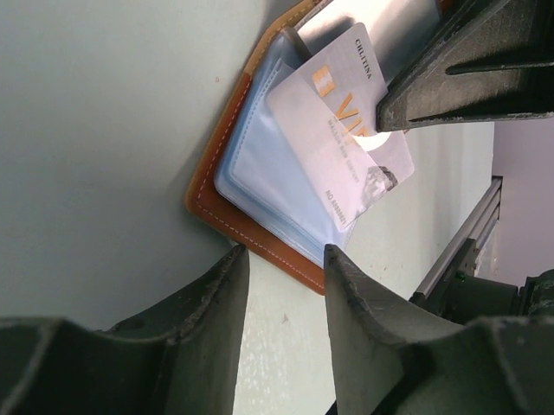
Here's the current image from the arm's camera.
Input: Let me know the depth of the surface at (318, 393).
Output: 21.9 cm
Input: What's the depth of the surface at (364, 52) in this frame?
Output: 15.9 cm
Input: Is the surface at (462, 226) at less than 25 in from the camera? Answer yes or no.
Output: yes
